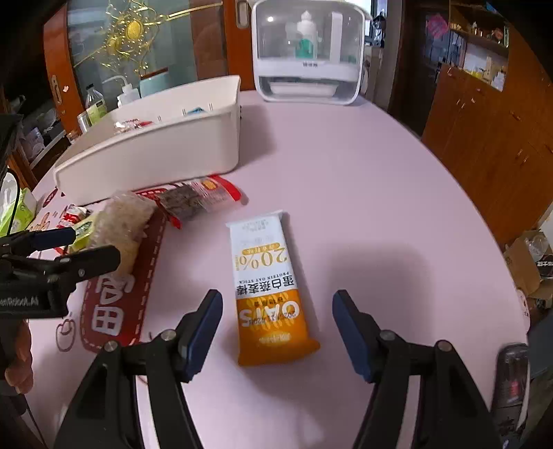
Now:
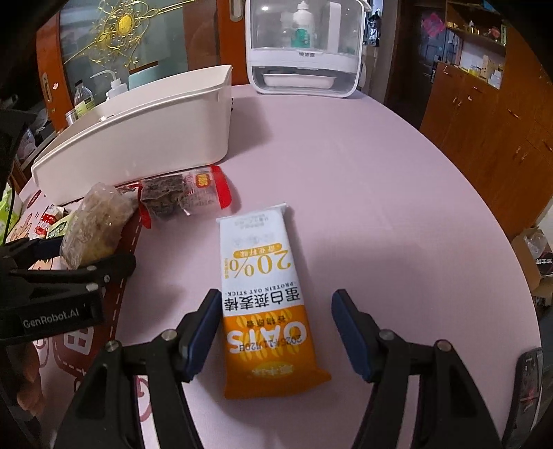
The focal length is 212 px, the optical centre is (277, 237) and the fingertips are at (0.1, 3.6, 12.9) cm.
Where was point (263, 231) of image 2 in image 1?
[265, 233]
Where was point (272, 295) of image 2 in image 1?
[273, 282]
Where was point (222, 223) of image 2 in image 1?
[232, 228]
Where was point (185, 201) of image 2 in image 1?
[202, 203]
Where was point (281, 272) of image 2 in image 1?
[279, 264]
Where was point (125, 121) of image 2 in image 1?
[143, 136]
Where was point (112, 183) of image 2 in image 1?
[131, 188]
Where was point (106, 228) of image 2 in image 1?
[132, 227]
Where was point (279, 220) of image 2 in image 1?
[277, 224]
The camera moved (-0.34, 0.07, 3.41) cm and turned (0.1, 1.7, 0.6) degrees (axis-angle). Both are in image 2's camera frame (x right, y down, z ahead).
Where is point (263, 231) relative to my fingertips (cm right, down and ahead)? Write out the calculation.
Match in image 1: (265, 233)
Lens distortion: small
Corrected for the turn = (265, 233) rotated by (-0.1, -1.7, -0.6) degrees = (259, 234)
Shift in x = 259 - 263 = -4 px, too small to triangulate
Depth by eye ~ 13.1 cm
Right of the camera = (x - centre x) * depth / focal length = (263 - 277) * 13.1 / 212 = -0.9 cm
Down from the camera = (y - centre y) * depth / focal length = (231 - 237) * 13.1 / 212 = -0.4 cm
Offset = (right, down, depth) - fingertips = (-0.9, -0.4, 13.1) - (0.1, 3.6, 12.9) = (-1.0, -4.0, 0.2) cm
Between the fingers? no
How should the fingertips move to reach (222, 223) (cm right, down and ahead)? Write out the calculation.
Match in image 1: (232, 228)
Lens distortion: small
Corrected for the turn = (232, 228) rotated by (-0.1, -1.7, -0.6) degrees = (225, 229)
Shift in y = 229 - 223 = 6 px, too small to triangulate
Depth by eye ~ 13.8 cm
Right of the camera = (x - centre x) * depth / focal length = (222 - 277) * 13.8 / 212 = -3.6 cm
Down from the camera = (y - centre y) * depth / focal length = (223 - 237) * 13.8 / 212 = -0.9 cm
Offset = (right, down, depth) - fingertips = (-3.6, -0.9, 13.8) - (0.1, 3.6, 12.9) = (-3.7, -4.5, 0.9) cm
Between the fingers? no
